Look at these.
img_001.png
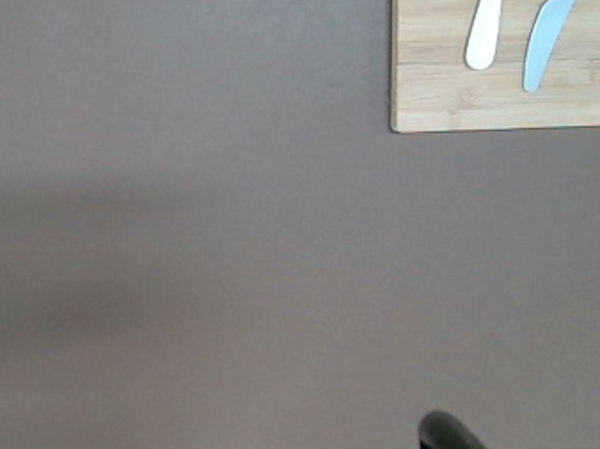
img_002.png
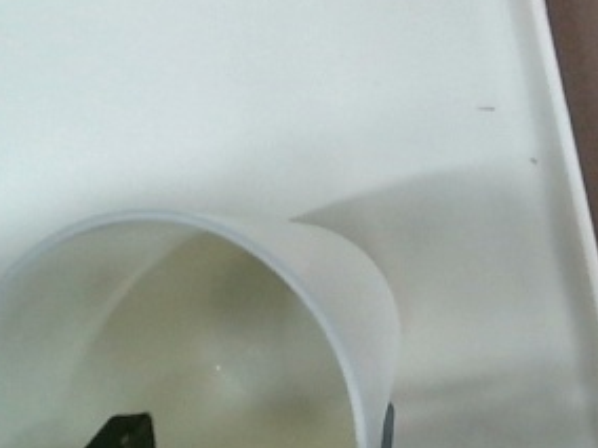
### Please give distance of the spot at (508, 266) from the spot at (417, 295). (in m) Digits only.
0.025

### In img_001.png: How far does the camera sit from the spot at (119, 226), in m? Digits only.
0.575

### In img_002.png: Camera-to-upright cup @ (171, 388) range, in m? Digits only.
0.225

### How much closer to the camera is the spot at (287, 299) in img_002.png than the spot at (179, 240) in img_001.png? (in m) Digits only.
0.360

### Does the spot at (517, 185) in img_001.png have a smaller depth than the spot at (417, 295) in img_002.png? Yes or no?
no

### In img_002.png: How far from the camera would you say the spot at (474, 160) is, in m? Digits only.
0.207

